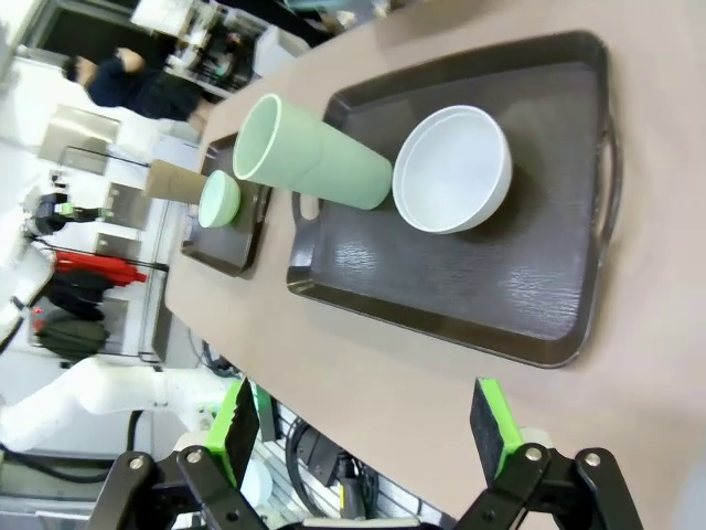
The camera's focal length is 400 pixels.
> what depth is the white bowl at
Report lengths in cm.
37.6
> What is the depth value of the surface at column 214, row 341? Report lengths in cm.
75.7
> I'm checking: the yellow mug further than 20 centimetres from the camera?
Yellow mug not visible
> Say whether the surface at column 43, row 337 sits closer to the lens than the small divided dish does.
Not in this picture
